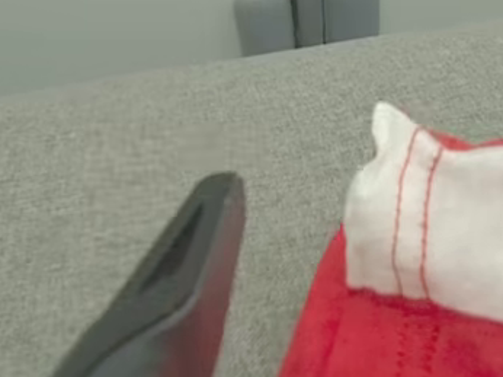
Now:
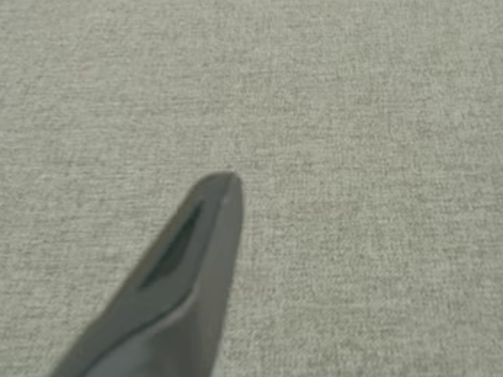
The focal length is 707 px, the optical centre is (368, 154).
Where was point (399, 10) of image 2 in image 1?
out of view
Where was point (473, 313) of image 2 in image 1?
out of view
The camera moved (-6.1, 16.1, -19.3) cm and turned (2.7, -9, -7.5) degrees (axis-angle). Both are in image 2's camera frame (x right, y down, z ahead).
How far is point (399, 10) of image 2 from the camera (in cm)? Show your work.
Same point in image 1: out of view, so can't triangulate
Depth ≈ 27.4 cm
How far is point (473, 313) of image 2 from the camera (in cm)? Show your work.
Same point in image 1: out of view, so can't triangulate
Depth ≈ 17.7 cm
